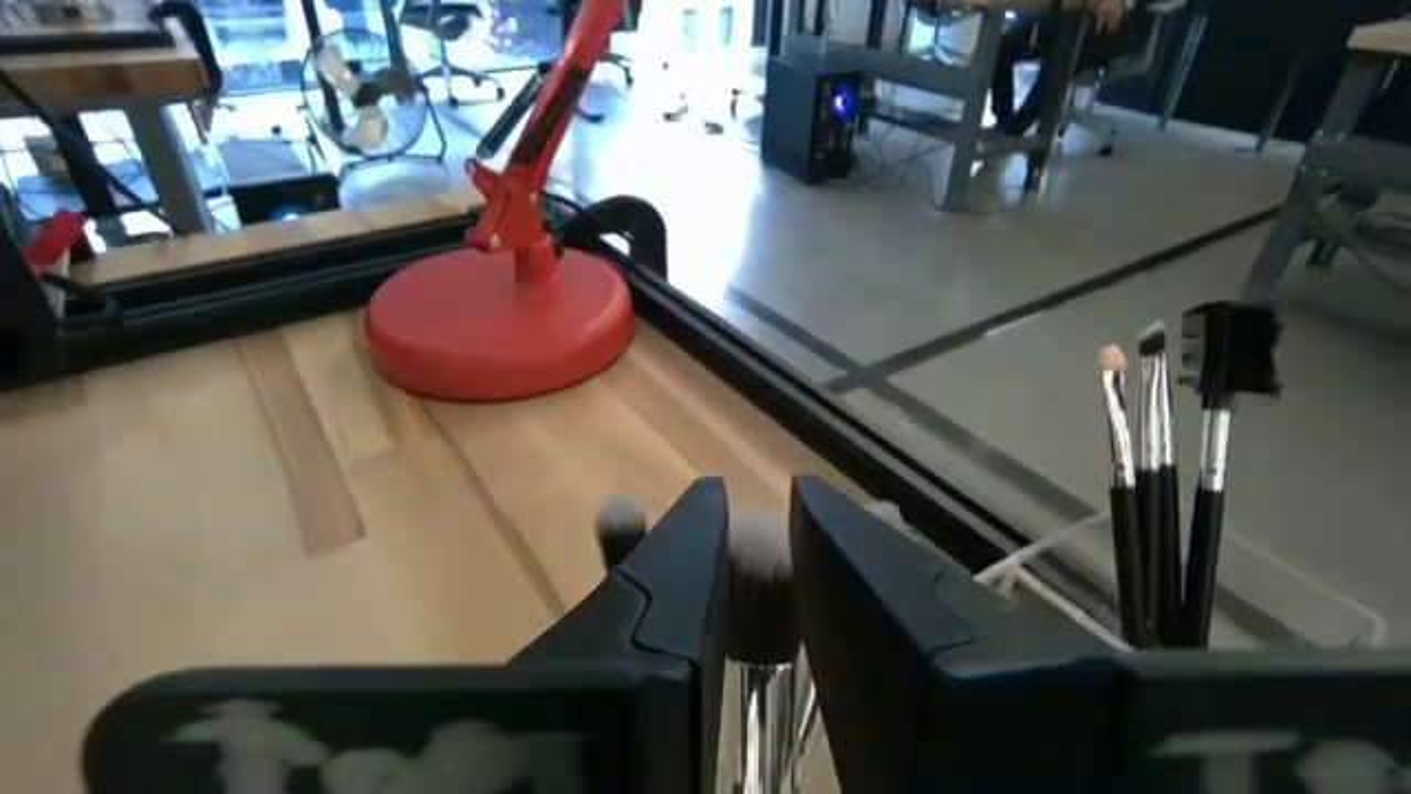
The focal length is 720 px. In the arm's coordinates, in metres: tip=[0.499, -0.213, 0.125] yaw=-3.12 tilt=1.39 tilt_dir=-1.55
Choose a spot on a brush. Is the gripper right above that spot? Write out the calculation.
Brush: pixel (1226, 329)
Spot straight below the gripper: (768, 552)
Gap right in the image ≈ 0.123 m
Gap up in the image ≈ 0.078 m
Image right, in the arm's axes = (cos(yaw), sin(yaw)) = (cos(-3.12), sin(-3.12)) = (-1.000, -0.022)
Image up, in the arm's axes = (-sin(yaw), cos(yaw)) = (0.022, -1.000)
Move = gap right · image right + gap up · image up = 0.123 · (-1.000, -0.022) + 0.078 · (0.022, -1.000) = (-0.121, -0.081) m
Target = tip + move = (0.499, -0.213) + (-0.121, -0.081) = (0.378, -0.294) m
Length of the move = √((-0.121)² + (-0.081)²) = 0.146 m
Lined up (within 0.02 m)? 0.146 ≥ 0.02, so no
